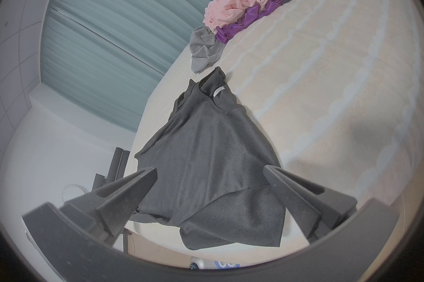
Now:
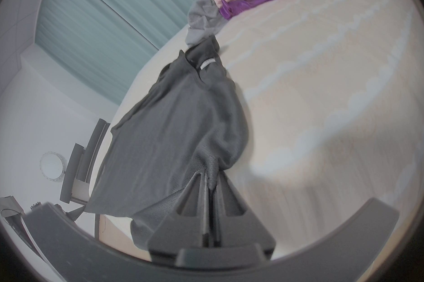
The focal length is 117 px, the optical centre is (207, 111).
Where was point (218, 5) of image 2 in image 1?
[214, 33]
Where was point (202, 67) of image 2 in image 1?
[215, 95]
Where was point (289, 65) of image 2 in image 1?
[283, 88]
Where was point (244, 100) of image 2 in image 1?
[254, 120]
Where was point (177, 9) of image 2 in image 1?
[172, 34]
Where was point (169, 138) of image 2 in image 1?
[201, 157]
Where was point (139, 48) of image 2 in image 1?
[144, 76]
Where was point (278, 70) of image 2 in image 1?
[276, 92]
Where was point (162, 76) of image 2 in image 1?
[179, 105]
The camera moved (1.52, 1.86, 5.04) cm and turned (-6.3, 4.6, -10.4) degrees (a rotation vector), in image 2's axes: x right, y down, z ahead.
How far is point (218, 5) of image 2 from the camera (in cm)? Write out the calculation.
Match in image 1: (214, 33)
Lens distortion: too large to triangulate
Depth by eye ≈ 29.1 cm
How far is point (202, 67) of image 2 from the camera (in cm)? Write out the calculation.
Match in image 1: (215, 95)
Lens distortion: small
Without the rotation = (215, 95) rotated by (6.3, -4.6, 10.4) degrees = (210, 83)
Shift in y = 83 − 67 = 16 px
Pixels from centre = 83 − 111 = -28 px
Depth = (focal length × move down − pixels from centre × move ahead) ÷ shift = (117 × 1.86 − (-28) × 5.04) ÷ 16 = (217.62 − (-141.12)) ÷ 16 = 358.74 ÷ 16 = 22.4 cm
